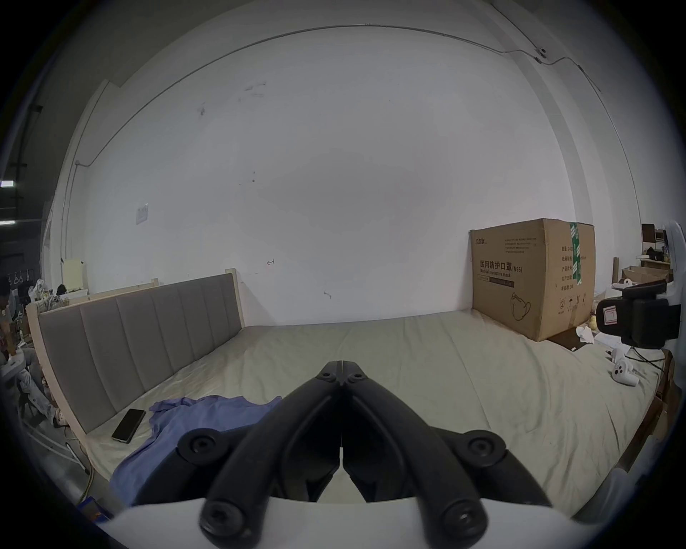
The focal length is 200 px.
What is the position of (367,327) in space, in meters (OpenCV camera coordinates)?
(0.125, 0.275, 1.045)

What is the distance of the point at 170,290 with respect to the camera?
25.19 inches

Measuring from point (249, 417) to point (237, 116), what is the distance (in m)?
1.800

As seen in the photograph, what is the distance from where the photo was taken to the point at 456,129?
1.024m

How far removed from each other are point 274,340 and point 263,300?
0.351m

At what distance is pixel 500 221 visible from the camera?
1.080m

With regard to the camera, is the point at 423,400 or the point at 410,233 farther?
the point at 410,233

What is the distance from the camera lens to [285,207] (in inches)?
45.35

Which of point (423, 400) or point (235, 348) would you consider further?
point (235, 348)

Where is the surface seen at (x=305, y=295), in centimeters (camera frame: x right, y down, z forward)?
(-22.6, 11.8, 120.0)

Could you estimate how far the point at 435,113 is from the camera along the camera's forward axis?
3.346 ft

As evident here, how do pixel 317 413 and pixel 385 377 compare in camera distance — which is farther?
pixel 385 377

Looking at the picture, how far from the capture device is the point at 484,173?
1.049 metres

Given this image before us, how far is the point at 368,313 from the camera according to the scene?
1191mm

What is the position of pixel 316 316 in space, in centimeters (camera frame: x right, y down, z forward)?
(-16.2, 24.9, 120.9)

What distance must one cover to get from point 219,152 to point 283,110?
55.0 cm

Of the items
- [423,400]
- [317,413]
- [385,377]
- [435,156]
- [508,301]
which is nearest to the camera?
[317,413]

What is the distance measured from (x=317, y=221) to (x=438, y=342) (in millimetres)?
899

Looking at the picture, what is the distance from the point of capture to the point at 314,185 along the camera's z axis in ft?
3.706

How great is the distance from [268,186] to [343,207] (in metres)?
0.494

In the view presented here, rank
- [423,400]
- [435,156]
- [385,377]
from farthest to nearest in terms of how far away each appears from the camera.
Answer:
1. [435,156]
2. [385,377]
3. [423,400]

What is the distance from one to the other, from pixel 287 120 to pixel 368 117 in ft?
1.770

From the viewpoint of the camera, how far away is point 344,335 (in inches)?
38.28
